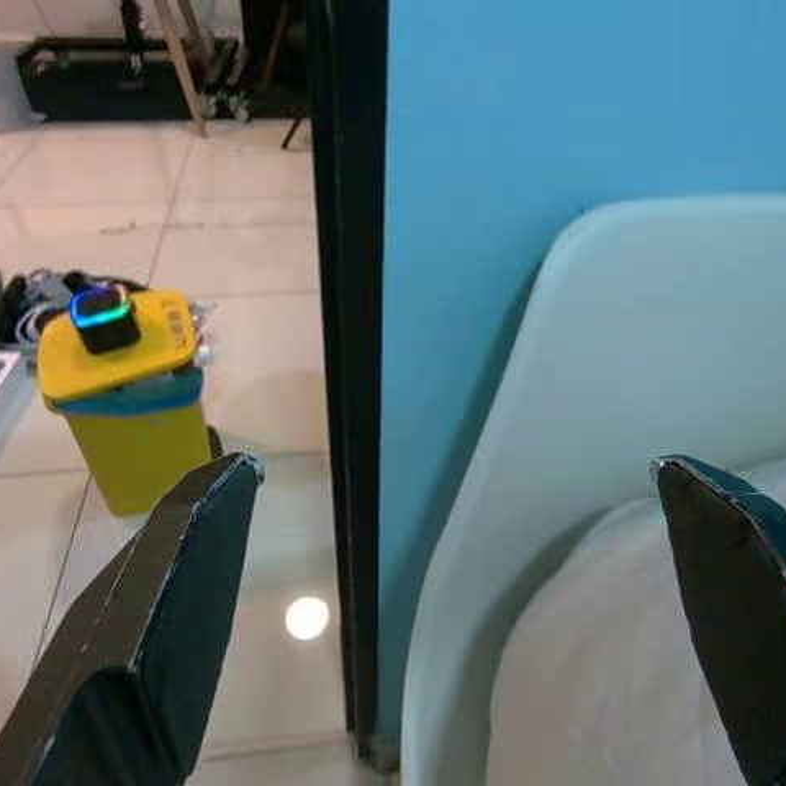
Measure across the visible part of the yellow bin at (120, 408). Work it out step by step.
True span ≈ 18.1 cm
Edge pixels: (70, 423), (201, 384)
Span in the image = sqrt((201 - 70)^2 + (423 - 384)^2) = 137 px
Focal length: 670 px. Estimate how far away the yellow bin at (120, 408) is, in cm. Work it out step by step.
Depth = focal length * true span / span in the image = 670 * 18.1 / 137 = 88.5 cm
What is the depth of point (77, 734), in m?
0.06
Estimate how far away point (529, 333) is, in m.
0.36
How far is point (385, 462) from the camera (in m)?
0.47
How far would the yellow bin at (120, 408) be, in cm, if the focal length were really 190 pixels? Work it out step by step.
Depth = focal length * true span / span in the image = 190 * 18.1 / 137 = 25.1 cm
